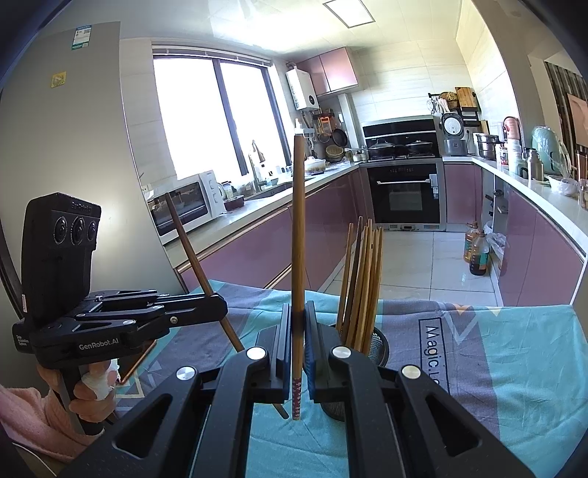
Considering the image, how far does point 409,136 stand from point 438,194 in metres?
0.708

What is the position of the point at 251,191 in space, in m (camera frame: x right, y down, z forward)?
(-0.320, -0.467, 1.601)

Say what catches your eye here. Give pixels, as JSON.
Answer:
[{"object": "chopstick", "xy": [298, 239]}]

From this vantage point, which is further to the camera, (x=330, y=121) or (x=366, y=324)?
(x=330, y=121)

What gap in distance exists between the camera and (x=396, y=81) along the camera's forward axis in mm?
1829

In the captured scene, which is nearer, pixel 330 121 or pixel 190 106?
pixel 190 106

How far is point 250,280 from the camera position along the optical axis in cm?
100.3

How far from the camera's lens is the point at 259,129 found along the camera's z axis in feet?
6.394

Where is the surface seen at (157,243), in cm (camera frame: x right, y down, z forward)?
(-39.4, -3.1, 56.2)

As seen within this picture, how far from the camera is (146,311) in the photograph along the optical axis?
117 millimetres

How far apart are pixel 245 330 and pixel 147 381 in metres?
0.227

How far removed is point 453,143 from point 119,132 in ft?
8.013

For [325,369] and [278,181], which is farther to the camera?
[278,181]

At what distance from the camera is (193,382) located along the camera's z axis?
5.9cm

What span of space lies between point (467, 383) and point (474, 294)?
1.378 meters

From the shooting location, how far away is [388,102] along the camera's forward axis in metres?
2.026

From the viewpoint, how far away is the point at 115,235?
1.470 ft

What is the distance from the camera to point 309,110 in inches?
88.62
